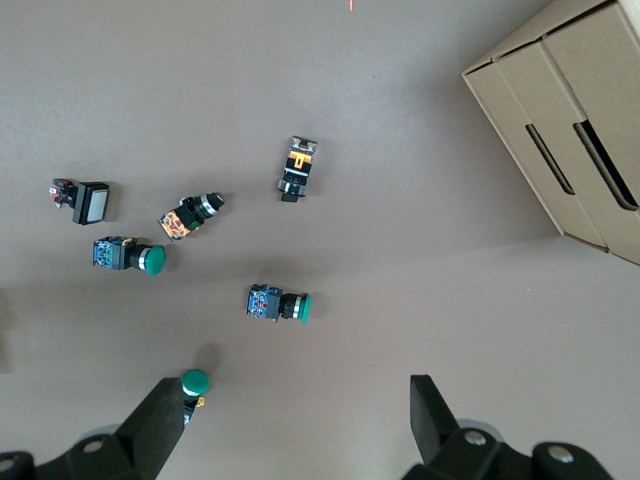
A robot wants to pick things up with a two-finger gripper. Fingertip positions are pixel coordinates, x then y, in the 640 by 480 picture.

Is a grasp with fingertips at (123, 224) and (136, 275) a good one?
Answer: Yes

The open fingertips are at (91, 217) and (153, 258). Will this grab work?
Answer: No

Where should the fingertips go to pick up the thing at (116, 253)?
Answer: [[131, 272], [134, 230]]

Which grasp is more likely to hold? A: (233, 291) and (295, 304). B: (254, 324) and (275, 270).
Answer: B

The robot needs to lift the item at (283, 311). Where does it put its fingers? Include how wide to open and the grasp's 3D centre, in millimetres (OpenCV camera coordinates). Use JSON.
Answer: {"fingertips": [[263, 323], [297, 279]], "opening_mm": 78, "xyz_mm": [-55, 79, 508]}

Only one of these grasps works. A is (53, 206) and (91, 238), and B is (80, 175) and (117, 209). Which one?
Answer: B

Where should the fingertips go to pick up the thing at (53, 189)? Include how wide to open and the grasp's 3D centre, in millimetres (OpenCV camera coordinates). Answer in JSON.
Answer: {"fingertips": [[80, 227], [87, 167]], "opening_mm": 77, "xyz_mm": [-295, -54, 475]}

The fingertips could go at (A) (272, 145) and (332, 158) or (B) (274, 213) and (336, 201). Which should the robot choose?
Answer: A

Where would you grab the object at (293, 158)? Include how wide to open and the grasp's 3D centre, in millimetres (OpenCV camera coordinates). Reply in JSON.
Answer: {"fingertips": [[278, 165], [318, 176]], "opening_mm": 50, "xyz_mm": [-29, -85, 464]}

